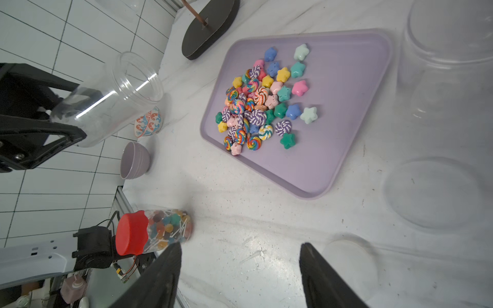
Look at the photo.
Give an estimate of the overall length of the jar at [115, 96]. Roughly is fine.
10 cm.

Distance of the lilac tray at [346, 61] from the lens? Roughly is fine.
The depth is 24 cm.

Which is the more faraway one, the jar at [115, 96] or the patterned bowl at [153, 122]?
I think the patterned bowl.

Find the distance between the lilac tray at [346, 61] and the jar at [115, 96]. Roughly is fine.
It's about 29 cm.

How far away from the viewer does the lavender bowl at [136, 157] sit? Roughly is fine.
About 52 cm from the camera.

